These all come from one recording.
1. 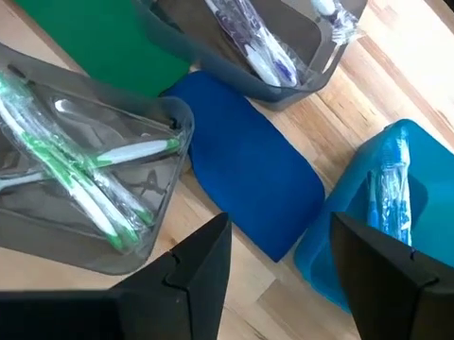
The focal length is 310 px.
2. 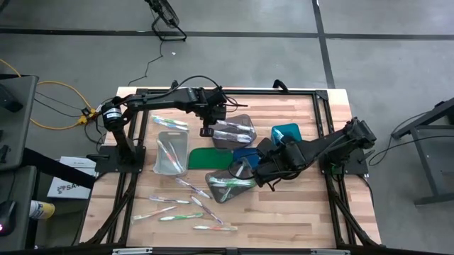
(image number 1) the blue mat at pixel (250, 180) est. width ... 10.1 cm
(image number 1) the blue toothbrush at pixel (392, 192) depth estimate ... 30.5 cm
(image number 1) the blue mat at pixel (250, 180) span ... 20.3 cm
